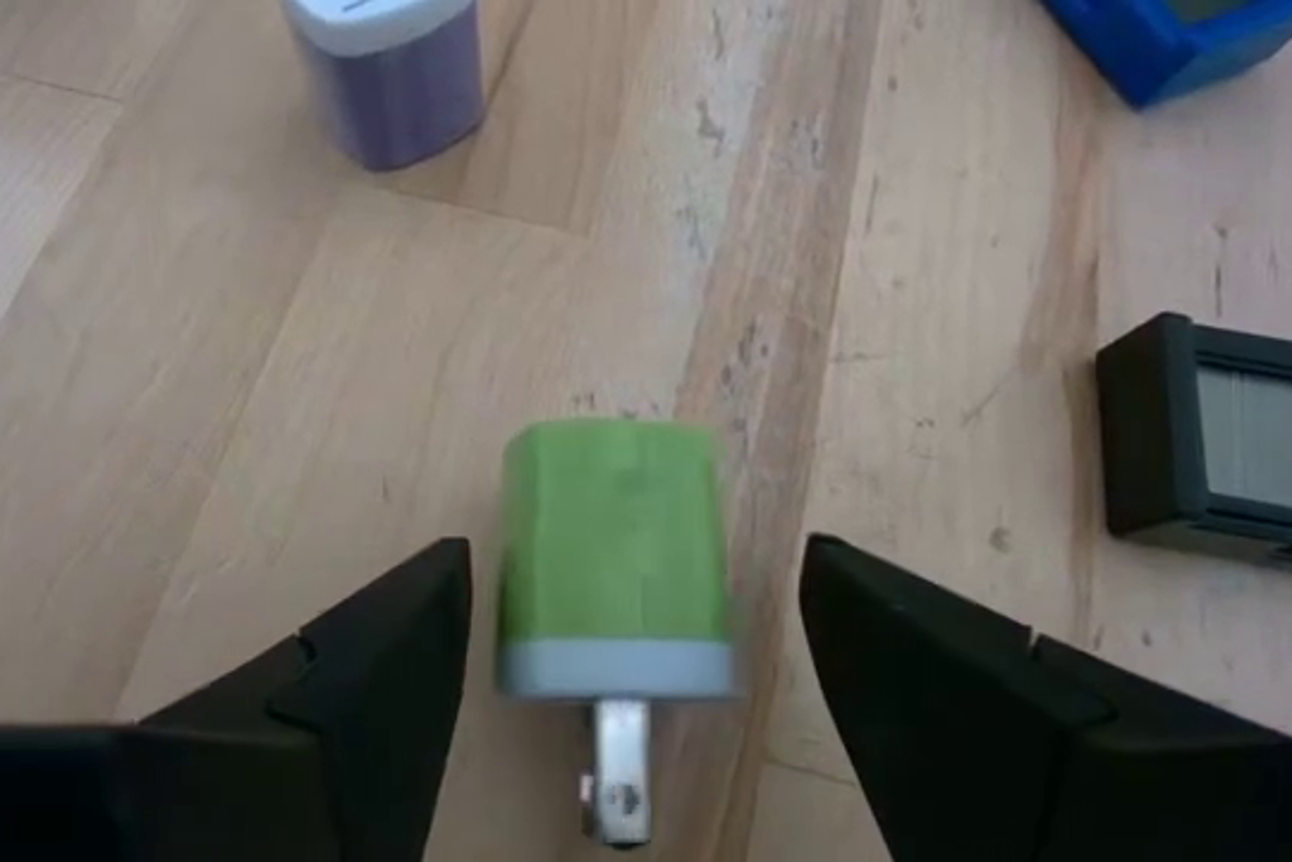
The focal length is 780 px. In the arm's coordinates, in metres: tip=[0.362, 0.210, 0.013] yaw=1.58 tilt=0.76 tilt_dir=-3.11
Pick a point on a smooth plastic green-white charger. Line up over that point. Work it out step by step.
Smooth plastic green-white charger: at (613, 568)
Going straight down, the gripper lands at: (633, 565)
Error right in the image ≈ -0.004 m
Error up in the image ≈ -0.004 m
Image right, in the arm's axes = (cos(yaw), sin(yaw)) = (cos(1.58), sin(1.58)) = (-0.009, 1.000)
Image up, in the arm's axes = (-sin(yaw), cos(yaw)) = (-1.000, -0.009)
Move = error right × image right + error up × image up = -0.004 × (-0.009, 1.000) + (-0.004) × (-1.000, -0.009) = (0.004, -0.004) m
Goal = tip + move = (0.362, 0.210) + (0.004, -0.004) = (0.366, 0.206) m
Length of the move = √(0.004² + (-0.004)²) = 0.006 m
Lined up to begin with (within 0.02 m)? 0.006 < 0.02, so yes
